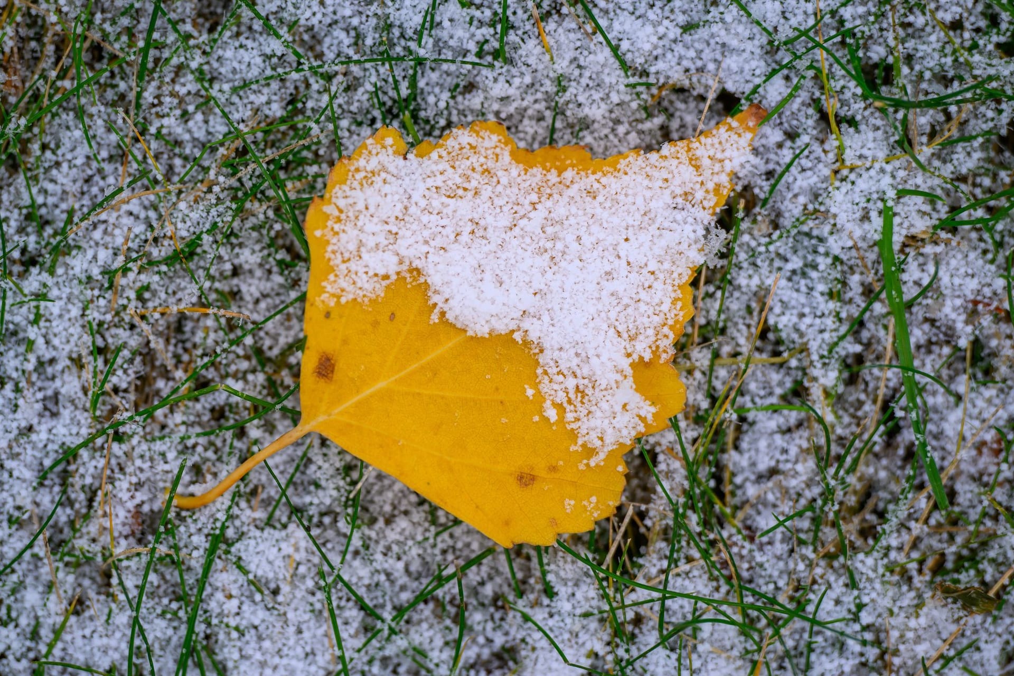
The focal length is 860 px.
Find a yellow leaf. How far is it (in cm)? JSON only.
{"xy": [456, 389], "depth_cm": 9.9}
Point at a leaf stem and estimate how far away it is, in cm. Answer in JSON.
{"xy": [241, 469], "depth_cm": 10.1}
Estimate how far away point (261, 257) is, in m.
0.113
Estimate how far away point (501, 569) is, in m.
0.117
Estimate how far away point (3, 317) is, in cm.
11.2
